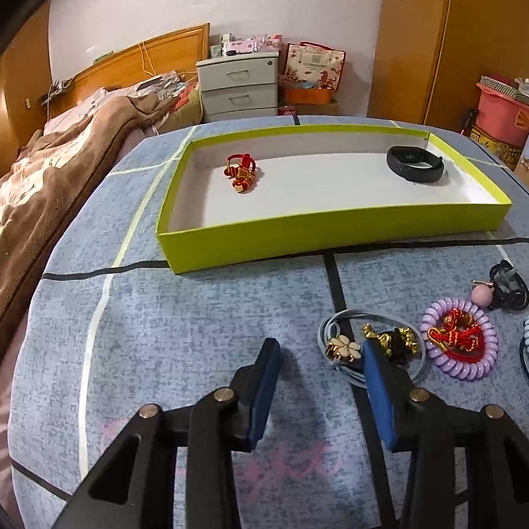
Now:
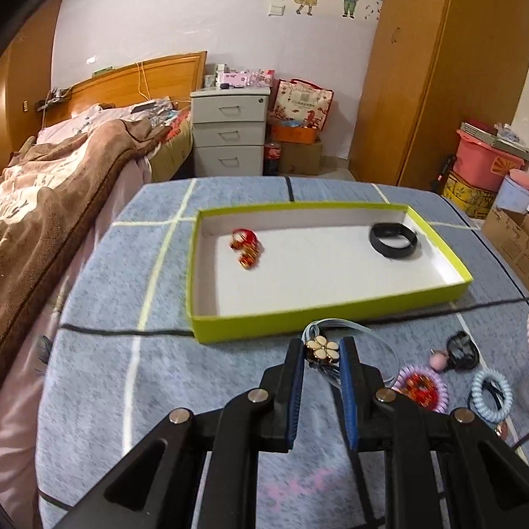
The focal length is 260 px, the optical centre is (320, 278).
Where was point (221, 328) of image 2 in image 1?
[198, 243]
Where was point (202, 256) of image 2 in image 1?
[192, 186]
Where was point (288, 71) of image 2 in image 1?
[296, 35]
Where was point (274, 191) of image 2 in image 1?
[280, 123]
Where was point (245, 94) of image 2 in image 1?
[253, 58]
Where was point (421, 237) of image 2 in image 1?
[448, 163]
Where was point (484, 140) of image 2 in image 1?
[506, 92]
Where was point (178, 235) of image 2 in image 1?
[170, 172]
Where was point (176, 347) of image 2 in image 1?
[149, 280]
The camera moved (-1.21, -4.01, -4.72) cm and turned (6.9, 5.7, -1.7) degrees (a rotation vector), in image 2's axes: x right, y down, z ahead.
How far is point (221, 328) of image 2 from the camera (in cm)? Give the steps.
Match in image 1: (198, 243)
Lens distortion: too large to triangulate
Estimated depth ~ 17.6 cm
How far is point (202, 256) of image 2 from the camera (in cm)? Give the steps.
Match in image 1: (192, 186)
Lens distortion: too large to triangulate
Estimated depth ~ 24.7 cm
